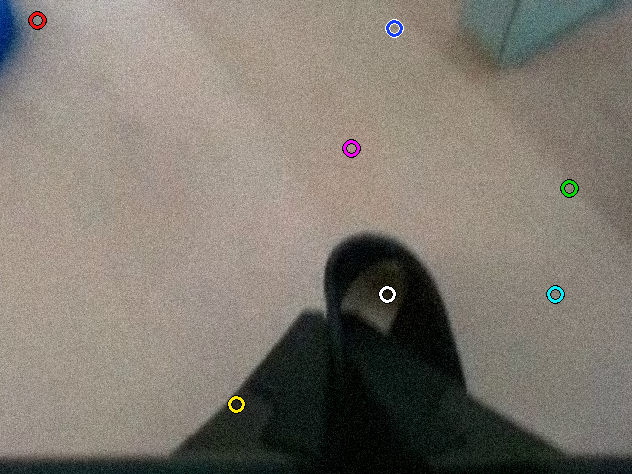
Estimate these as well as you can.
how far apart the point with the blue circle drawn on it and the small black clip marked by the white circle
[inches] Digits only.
2.7

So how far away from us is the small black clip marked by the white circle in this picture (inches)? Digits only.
4.7

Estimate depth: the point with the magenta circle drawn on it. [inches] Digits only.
5.2

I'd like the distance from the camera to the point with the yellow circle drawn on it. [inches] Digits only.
2.7

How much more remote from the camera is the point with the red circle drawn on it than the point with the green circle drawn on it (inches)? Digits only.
1.0

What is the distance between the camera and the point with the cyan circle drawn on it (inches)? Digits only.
4.6

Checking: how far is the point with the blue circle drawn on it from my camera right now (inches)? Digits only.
5.7

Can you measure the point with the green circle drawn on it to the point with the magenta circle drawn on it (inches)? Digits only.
1.9

